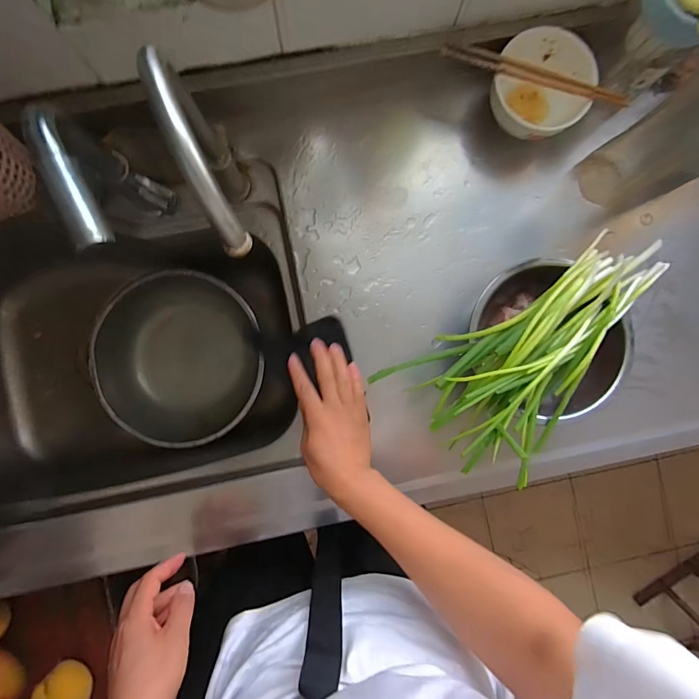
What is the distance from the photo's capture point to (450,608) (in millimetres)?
336

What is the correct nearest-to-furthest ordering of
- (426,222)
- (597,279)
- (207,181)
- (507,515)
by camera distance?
(207,181) < (597,279) < (426,222) < (507,515)

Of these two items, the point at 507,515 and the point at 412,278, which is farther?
the point at 507,515

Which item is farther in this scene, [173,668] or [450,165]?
[450,165]

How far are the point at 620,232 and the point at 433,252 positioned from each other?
0.251 meters

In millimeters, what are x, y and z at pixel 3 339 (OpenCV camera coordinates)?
(-549, -16, 640)

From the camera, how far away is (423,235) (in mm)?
508

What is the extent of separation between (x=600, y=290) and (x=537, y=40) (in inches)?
12.01

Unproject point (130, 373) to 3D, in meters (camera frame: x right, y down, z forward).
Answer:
(-0.346, 0.038, 0.637)

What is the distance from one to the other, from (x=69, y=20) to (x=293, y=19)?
0.209 meters

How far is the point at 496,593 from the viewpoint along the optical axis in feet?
1.013

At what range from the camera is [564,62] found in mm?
478

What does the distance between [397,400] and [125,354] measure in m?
0.427

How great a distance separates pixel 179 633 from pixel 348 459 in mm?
217

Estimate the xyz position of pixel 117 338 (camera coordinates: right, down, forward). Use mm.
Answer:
(-355, -17, 617)

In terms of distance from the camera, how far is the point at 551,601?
30.1cm

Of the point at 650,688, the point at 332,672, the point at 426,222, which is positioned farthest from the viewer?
the point at 426,222

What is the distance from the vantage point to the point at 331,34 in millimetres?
445

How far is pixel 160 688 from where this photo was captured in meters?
0.329

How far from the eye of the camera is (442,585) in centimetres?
34.0

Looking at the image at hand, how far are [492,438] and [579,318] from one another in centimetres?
16.5

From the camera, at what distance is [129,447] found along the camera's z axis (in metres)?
0.713

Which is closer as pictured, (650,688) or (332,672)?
(650,688)
